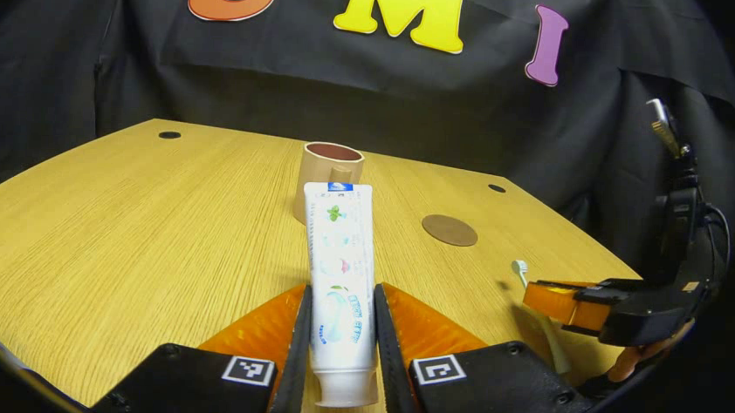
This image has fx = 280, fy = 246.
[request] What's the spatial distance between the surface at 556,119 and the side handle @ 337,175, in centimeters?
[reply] 89.2 cm.
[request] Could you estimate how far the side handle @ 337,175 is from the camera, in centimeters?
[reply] 31.2 cm.
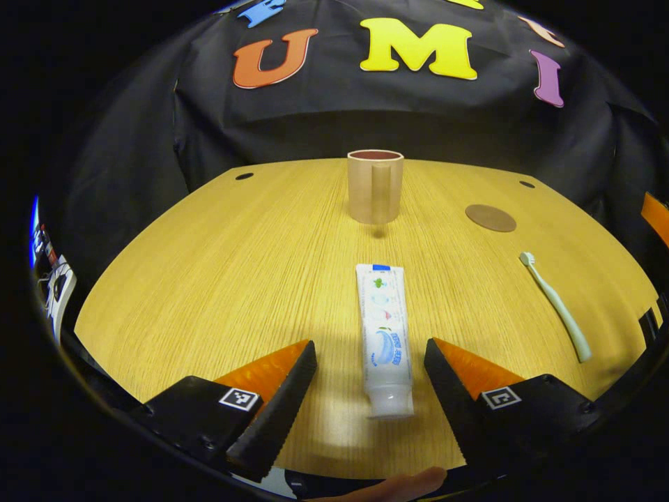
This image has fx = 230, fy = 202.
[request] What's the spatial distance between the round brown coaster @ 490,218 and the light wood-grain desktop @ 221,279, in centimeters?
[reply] 44.0 cm.
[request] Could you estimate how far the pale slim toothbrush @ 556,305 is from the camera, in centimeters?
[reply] 15.1 cm.
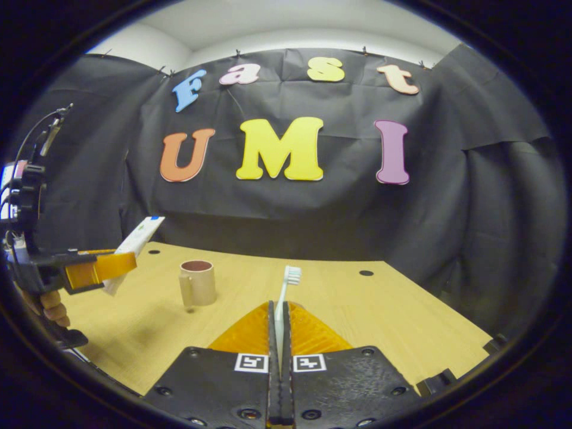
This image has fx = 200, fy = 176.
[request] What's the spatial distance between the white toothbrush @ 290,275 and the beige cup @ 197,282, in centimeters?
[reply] 29.0 cm.
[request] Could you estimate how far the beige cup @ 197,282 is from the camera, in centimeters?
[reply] 36.7 cm.
